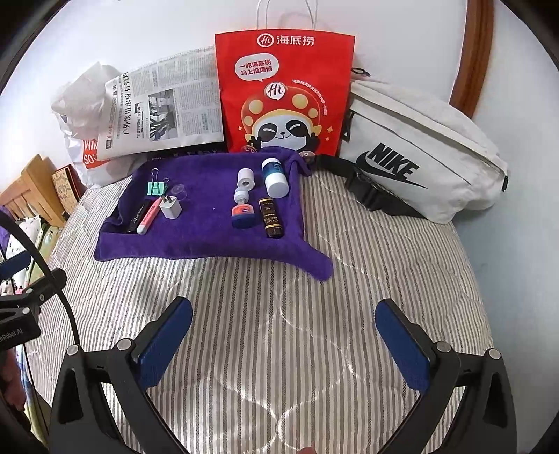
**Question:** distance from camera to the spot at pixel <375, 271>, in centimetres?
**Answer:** 28.1 cm

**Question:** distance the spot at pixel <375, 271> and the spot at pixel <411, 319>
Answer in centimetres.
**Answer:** 8.7 cm

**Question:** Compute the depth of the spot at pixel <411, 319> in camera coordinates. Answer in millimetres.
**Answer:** 238 mm

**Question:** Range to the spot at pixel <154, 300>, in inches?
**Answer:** 9.8 in

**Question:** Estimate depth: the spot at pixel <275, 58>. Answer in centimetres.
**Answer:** 26.3 cm

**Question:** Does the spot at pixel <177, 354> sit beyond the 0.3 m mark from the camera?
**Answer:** nope

